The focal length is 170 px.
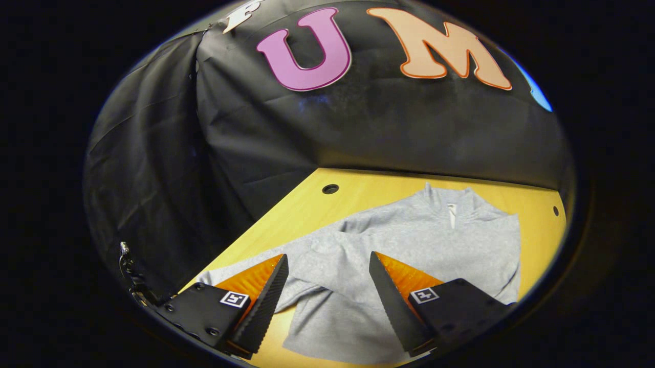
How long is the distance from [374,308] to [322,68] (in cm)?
60.5

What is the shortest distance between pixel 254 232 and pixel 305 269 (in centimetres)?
23.5

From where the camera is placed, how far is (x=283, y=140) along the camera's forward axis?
1.848 ft

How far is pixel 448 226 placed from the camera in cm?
25.4

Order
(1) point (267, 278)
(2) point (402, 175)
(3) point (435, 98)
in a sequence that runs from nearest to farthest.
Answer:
(1) point (267, 278)
(3) point (435, 98)
(2) point (402, 175)

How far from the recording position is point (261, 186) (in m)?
0.684

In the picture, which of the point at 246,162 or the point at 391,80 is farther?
the point at 246,162

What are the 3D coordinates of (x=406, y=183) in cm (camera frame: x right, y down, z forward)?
(23.1, -1.6, 44.3)

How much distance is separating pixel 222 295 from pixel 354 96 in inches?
19.57

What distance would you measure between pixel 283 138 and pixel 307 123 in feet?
0.411

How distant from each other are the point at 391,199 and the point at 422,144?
19.7 cm

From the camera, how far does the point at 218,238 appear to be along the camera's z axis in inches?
26.58

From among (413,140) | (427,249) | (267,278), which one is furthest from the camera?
(413,140)

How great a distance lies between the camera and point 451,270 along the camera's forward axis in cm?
17.4

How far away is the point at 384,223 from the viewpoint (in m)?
0.345

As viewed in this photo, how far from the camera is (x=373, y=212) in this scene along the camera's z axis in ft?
1.166

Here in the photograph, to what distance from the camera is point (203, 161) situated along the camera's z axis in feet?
2.022

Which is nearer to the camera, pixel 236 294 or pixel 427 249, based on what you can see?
pixel 236 294

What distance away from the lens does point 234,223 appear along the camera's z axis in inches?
30.61

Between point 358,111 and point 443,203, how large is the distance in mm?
350

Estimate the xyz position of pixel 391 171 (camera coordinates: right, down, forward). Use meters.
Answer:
(0.209, -0.063, 0.507)

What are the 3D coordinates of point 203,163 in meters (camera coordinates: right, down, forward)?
(-0.596, -0.134, 0.617)

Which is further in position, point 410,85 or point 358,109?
point 358,109
